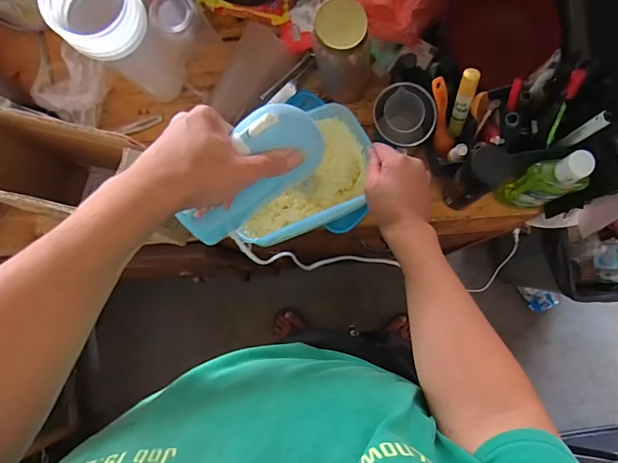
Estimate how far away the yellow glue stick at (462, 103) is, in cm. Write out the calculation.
Endpoints: (473, 67), (452, 137)
Actual size ≈ 9.7 cm
Apparent size = √((473 − 452)² + (137 − 67)²) = 73 px
Focal length ≈ 410 px
Depth = focal length × actual size ÷ apparent size = 410 × 9.7 ÷ 73 = 54.5 cm
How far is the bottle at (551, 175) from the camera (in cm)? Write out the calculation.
Endpoints: (496, 199), (595, 159)
Actual size ≈ 13.8 cm
Apparent size = √((595 − 496)² + (199 − 159)²) = 107 px
Depth = focal length × actual size ÷ apparent size = 410 × 13.8 ÷ 107 = 52.9 cm
